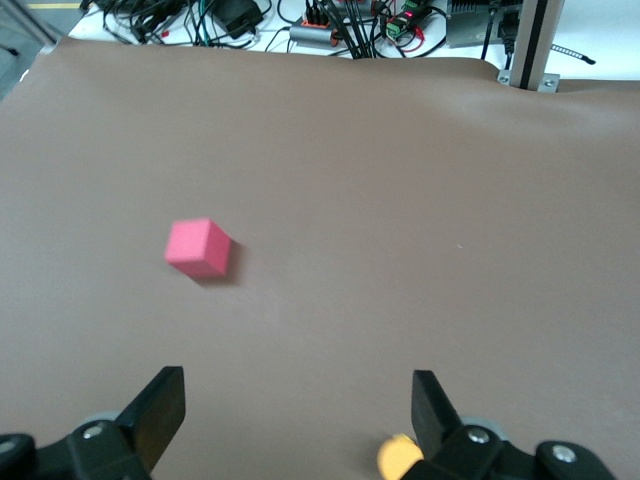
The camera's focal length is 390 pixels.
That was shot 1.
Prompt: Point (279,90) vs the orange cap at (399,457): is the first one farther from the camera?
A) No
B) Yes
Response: B

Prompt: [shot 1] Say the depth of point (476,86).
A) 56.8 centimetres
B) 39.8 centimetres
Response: A

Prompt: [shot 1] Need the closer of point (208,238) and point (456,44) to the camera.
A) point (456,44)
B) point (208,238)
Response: B

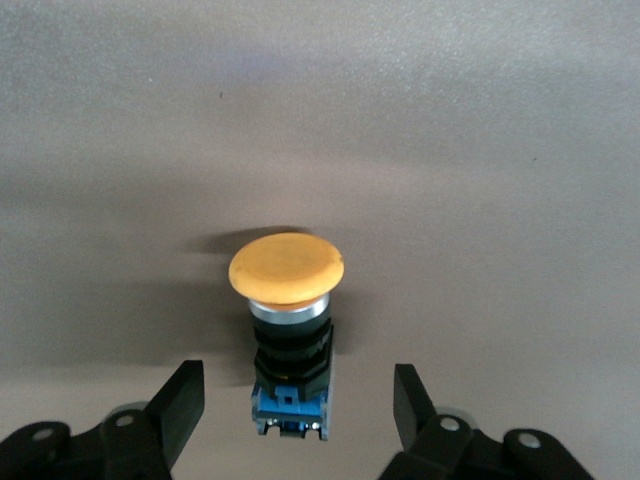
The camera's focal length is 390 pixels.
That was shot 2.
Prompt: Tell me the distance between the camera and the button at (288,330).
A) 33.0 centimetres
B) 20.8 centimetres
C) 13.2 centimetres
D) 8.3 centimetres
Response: C

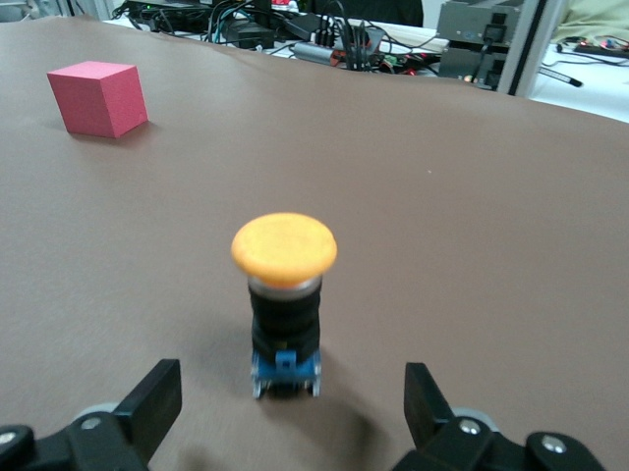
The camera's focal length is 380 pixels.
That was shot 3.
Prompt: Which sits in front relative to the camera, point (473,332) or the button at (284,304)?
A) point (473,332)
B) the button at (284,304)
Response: B

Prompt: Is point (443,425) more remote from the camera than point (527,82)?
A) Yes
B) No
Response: B

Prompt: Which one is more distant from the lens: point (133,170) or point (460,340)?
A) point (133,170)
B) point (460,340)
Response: A

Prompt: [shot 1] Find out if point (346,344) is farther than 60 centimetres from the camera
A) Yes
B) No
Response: B

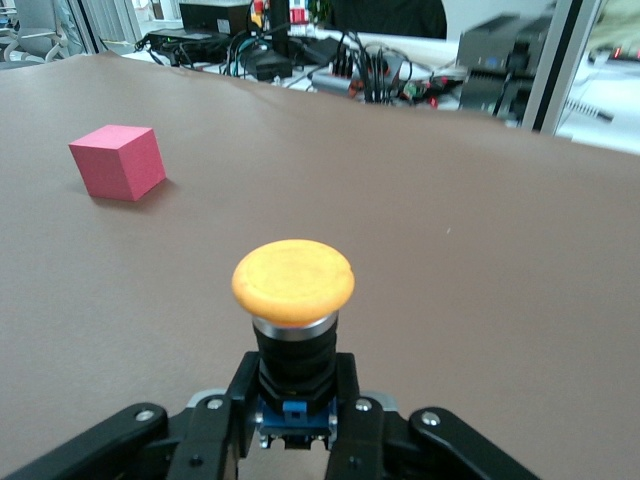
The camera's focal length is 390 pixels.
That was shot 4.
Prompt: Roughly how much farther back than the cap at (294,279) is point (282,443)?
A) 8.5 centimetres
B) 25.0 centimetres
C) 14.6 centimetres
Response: A

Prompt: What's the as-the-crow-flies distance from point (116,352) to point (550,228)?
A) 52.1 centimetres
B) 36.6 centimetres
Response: B

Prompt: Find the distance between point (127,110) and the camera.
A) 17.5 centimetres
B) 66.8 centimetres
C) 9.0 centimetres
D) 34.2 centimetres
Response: B

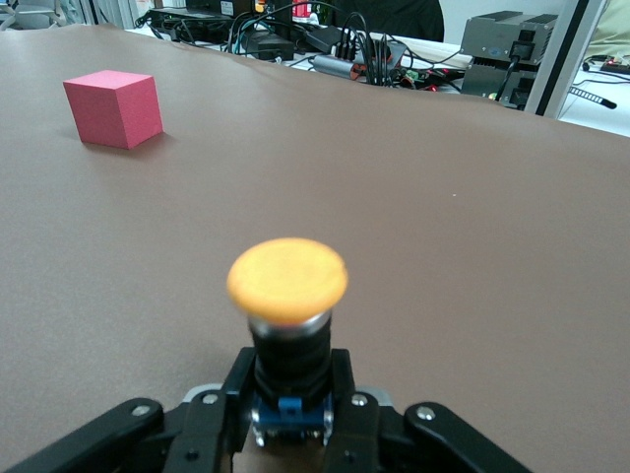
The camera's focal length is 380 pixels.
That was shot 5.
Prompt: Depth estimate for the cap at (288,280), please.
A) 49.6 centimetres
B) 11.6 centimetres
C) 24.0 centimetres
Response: B

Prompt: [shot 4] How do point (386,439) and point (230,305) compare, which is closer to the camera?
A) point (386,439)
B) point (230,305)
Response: A

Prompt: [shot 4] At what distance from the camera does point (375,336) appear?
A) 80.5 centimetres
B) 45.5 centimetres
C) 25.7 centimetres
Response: C

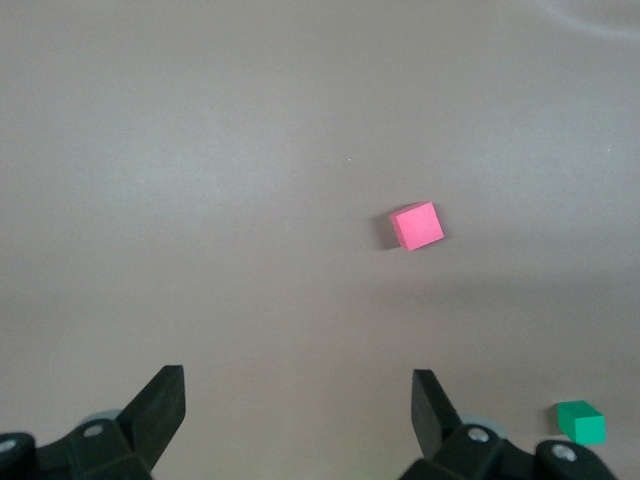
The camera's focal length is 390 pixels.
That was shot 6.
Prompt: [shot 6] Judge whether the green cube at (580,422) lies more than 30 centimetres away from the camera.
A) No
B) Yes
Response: B

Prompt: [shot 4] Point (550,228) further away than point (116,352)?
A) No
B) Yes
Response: B

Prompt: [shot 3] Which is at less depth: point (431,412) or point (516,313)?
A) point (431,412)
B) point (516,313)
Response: A

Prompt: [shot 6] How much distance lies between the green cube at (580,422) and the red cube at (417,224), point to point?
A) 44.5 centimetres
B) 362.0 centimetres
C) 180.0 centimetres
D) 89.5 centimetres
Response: A

